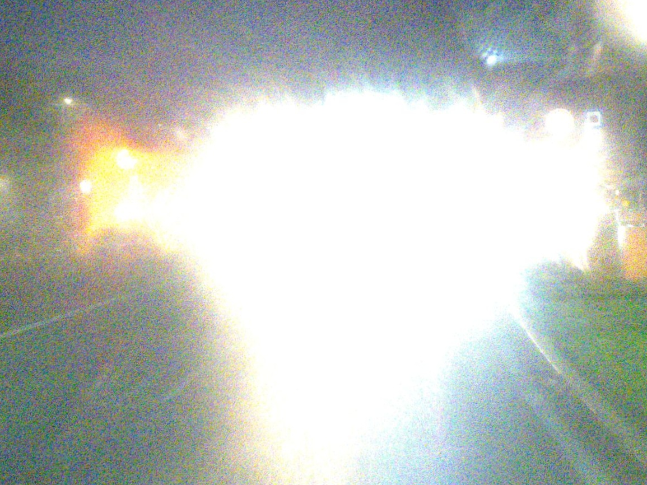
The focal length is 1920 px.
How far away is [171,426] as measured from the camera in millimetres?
11529

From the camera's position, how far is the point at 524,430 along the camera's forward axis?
38.2 ft

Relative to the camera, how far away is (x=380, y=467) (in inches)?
393

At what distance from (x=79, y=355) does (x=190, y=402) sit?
10.2ft

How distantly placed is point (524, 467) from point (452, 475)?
0.60m

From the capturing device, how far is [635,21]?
21.0m

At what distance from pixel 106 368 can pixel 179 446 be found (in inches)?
161

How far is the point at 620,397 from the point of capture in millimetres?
12535

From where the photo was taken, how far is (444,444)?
1089cm

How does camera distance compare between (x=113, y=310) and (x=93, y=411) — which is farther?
(x=113, y=310)

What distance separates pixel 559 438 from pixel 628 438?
1.78 feet

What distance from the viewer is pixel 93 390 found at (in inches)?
522

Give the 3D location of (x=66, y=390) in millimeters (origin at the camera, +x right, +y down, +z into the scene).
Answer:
(-1767, 1009, 13192)

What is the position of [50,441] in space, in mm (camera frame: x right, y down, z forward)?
(-1510, 1093, 10634)

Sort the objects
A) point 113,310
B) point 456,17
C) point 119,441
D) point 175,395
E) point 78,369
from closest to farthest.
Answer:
point 119,441 < point 175,395 < point 78,369 < point 113,310 < point 456,17

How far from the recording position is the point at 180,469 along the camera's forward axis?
32.4 feet

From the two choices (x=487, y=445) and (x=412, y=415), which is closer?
(x=487, y=445)

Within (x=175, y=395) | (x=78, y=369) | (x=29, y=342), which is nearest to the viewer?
(x=175, y=395)

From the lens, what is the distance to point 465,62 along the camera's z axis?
42.3 meters

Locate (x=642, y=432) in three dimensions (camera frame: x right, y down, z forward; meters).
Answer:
(1.81, 1.07, 10.93)

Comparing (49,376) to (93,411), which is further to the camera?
(49,376)

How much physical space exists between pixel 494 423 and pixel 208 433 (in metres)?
1.88

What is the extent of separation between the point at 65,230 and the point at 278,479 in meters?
28.2
